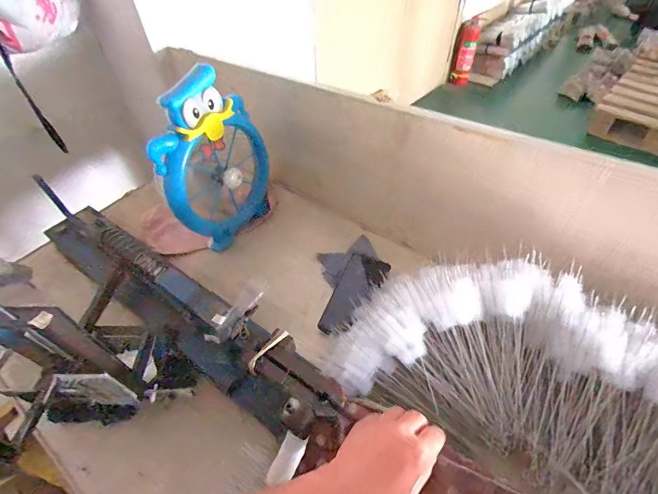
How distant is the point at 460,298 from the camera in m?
0.418

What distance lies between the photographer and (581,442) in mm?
411

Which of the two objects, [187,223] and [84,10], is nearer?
[187,223]

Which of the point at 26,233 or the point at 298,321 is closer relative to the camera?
the point at 298,321

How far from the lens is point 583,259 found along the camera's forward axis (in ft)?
1.613

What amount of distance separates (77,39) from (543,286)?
43.33 inches

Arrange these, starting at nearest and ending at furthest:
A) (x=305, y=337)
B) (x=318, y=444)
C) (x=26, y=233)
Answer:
(x=318, y=444), (x=305, y=337), (x=26, y=233)

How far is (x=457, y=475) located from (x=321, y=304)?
0.339m

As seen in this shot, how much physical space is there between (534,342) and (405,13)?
7.137 feet

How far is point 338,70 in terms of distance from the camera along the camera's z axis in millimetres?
1907

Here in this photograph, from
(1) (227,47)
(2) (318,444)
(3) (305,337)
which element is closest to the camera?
(2) (318,444)

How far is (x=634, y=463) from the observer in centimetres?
39.1

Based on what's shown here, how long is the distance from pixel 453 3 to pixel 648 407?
2711mm

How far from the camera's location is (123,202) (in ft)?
2.749

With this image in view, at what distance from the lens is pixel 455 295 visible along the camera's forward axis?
0.420 m

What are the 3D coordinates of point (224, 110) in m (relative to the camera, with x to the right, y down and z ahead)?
(-0.180, -0.236, 0.597)

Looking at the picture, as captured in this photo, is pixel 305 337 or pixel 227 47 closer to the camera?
pixel 305 337

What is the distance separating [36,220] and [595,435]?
1.257 m

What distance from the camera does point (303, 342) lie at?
62.0 cm

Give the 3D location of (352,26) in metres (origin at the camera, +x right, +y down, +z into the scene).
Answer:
(0.122, -1.128, 1.768)

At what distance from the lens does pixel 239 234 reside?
742 millimetres

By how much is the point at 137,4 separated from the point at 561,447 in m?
1.043

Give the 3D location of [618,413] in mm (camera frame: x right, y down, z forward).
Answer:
(336, 193, 401)
